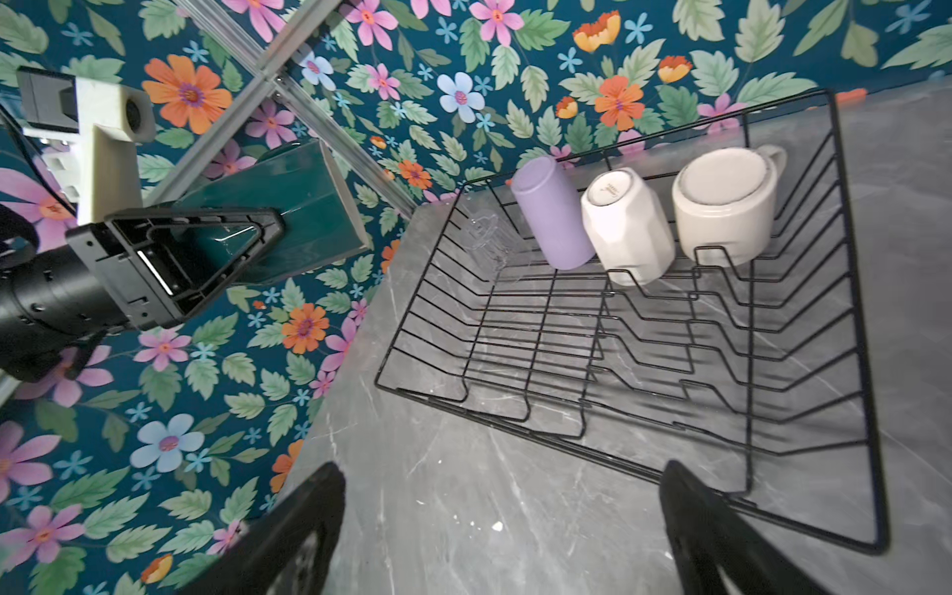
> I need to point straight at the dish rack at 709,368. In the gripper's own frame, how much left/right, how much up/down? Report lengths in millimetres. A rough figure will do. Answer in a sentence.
Move 215 millimetres right and 127 millimetres down.
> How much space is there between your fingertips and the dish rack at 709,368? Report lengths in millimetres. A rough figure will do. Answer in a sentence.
The dish rack at 709,368 is 323 millimetres away.
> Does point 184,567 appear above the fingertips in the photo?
No.
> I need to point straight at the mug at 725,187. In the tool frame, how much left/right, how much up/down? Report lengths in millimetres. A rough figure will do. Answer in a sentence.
Move the gripper 208 millimetres right and 31 millimetres up.
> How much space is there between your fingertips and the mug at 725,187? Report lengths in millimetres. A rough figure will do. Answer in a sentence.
The mug at 725,187 is 323 millimetres away.
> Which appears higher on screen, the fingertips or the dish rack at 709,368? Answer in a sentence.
The dish rack at 709,368 is higher in the image.
